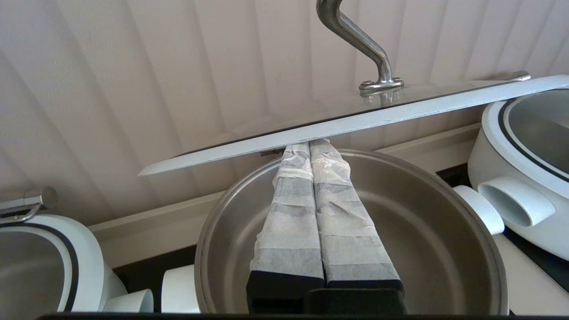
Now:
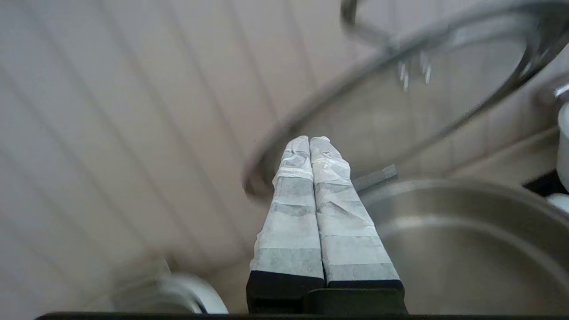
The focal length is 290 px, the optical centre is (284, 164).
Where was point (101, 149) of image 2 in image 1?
out of view
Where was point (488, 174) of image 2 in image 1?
[410, 158]
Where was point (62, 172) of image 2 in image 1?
out of view
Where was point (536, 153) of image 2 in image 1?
[454, 146]
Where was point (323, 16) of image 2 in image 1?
out of view
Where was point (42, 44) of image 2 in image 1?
out of view
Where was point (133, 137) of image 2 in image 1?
out of view
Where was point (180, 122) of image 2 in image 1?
[75, 25]
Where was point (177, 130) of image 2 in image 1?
[70, 35]
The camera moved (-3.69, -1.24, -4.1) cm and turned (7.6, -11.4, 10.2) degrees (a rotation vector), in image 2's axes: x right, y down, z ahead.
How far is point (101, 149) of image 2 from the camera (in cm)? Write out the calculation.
Same point in image 1: out of view, so can't triangulate
Estimated depth ≈ 43.0 cm
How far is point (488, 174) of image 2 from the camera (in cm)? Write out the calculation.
Same point in image 1: (410, 158)
Lens distortion: small
Corrected for the turn = (410, 158) rotated by (-7.6, 11.4, -10.2) degrees = (486, 168)
Parallax in y = 168 - 174 = -6 px, too small to triangulate
Estimated depth ≈ 51.2 cm
